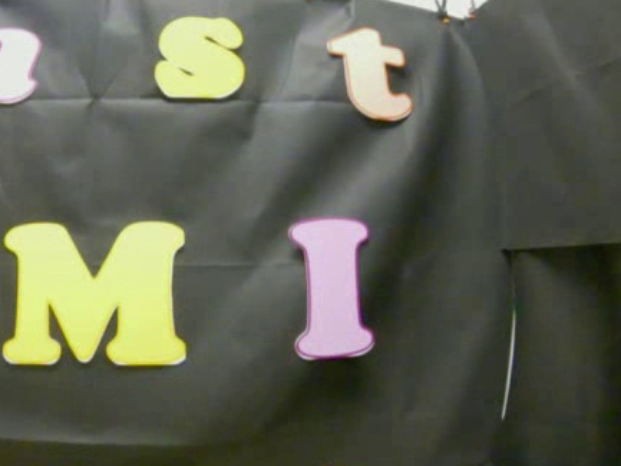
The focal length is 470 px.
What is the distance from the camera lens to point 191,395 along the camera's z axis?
78.0 centimetres

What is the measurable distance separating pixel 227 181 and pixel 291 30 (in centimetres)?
47.9

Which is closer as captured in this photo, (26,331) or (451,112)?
(26,331)

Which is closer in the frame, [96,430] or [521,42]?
[96,430]

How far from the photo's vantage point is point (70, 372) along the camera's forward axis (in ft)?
2.379

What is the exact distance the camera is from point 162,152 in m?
0.868

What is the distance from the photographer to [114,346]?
76.5 centimetres

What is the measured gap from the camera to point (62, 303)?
750 millimetres

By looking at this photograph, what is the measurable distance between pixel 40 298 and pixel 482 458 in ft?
3.525

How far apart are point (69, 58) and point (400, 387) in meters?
1.075

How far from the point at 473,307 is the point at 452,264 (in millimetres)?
119

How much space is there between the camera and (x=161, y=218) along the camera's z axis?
33.57 inches

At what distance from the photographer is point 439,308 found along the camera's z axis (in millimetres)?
968

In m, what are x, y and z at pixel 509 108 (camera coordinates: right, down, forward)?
(0.505, -0.352, 1.010)

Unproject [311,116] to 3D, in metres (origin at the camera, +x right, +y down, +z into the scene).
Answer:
(0.014, -0.283, 0.966)

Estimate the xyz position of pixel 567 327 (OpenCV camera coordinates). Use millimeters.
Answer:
(545, 187, 819)

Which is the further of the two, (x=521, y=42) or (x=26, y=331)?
(x=521, y=42)

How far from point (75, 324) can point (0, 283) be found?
0.573 ft

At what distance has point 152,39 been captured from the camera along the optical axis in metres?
0.913

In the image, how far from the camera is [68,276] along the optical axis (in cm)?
76.6

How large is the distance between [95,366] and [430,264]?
73.3 centimetres
